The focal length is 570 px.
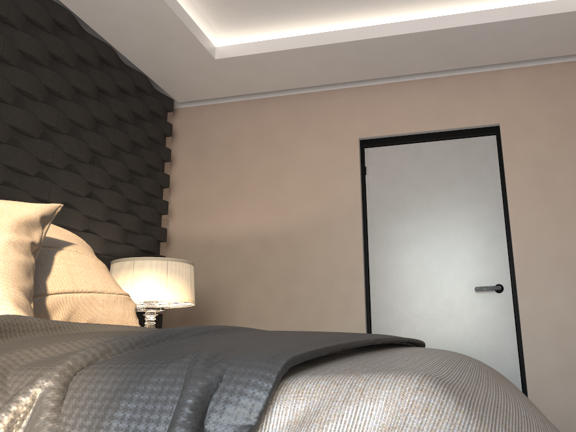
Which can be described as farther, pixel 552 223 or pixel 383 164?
pixel 383 164

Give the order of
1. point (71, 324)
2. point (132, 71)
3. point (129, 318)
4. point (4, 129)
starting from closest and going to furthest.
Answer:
point (71, 324), point (129, 318), point (4, 129), point (132, 71)

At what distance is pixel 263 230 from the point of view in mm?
4186

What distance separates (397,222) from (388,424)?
3527 mm

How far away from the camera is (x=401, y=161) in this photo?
13.2 feet

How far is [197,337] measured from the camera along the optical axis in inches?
29.2

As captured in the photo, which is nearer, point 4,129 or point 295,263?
point 4,129

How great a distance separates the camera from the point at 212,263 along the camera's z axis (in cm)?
425

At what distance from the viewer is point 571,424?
328 centimetres

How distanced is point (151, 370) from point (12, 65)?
2823 millimetres

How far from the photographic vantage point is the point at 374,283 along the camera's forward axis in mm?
3900

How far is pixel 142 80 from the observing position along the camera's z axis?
4.07 m

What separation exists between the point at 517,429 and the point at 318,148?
12.3 ft

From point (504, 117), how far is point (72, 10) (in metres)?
2.77

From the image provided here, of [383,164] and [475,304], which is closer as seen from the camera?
[475,304]

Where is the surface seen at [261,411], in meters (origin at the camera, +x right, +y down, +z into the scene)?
(-0.02, 0.17, 0.51)

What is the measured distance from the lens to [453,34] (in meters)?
3.47

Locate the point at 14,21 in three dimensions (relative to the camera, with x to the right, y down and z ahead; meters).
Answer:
(-1.32, -0.95, 2.98)

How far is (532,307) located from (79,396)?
11.2 feet

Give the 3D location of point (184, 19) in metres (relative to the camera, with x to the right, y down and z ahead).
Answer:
(-0.60, -1.17, 3.48)

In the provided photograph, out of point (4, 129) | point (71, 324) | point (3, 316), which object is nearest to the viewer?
point (3, 316)

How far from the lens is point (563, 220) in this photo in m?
3.54

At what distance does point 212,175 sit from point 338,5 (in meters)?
1.60
